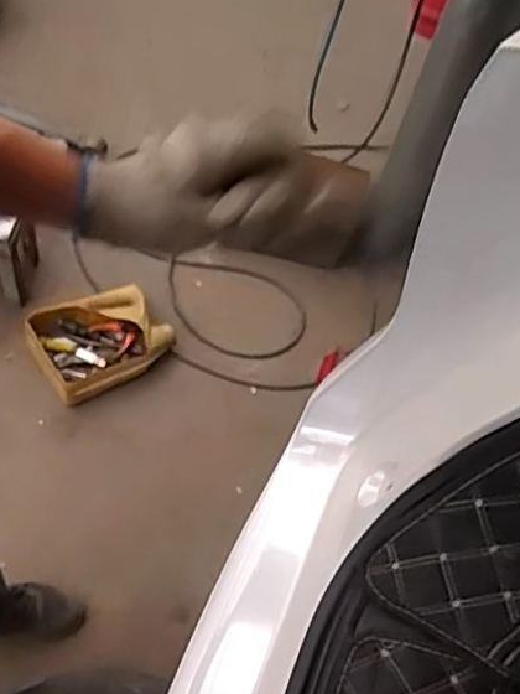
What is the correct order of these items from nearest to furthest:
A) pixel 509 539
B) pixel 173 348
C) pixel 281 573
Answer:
pixel 509 539 → pixel 281 573 → pixel 173 348

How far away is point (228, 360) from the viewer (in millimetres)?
1618

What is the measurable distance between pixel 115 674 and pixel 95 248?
3.385 feet

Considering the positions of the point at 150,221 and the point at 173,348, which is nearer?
the point at 150,221

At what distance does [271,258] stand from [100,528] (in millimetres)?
806

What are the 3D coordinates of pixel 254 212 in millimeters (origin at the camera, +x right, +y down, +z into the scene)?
(-8, -77, 462)

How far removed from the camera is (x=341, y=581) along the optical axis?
0.551 m

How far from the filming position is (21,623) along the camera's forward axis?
1.129m

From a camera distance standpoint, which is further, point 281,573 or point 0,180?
point 281,573

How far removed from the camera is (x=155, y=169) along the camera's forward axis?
18.52 inches

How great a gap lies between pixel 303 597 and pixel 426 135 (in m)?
1.106

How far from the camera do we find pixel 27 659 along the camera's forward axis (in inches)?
43.73

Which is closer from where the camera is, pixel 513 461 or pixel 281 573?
pixel 513 461

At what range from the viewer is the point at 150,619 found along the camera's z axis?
4.032ft

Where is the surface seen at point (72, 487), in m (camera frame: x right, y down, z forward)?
(-0.389, 0.290, 1.385)

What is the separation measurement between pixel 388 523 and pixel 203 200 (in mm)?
276

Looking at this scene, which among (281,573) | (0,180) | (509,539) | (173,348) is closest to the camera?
(0,180)

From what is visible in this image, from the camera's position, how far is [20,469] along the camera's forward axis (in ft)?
4.578

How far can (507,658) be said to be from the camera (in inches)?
20.09

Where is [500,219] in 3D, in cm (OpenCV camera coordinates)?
(16.7, -8.3, 57.7)

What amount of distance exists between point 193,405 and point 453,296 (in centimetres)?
94.8

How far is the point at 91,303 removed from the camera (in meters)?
1.559

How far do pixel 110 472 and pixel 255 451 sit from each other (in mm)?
302
